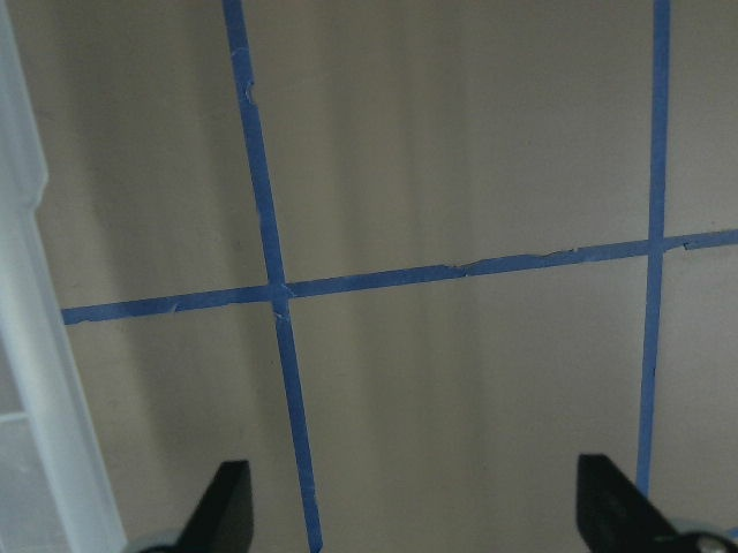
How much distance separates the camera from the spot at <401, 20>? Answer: Maybe 29.1 cm.
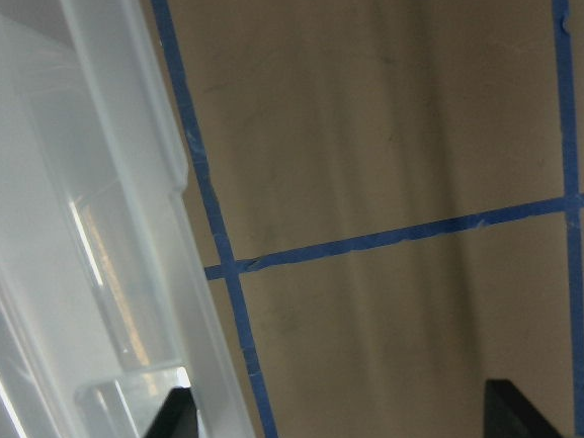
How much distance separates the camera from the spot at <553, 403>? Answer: Maybe 35.4 cm.
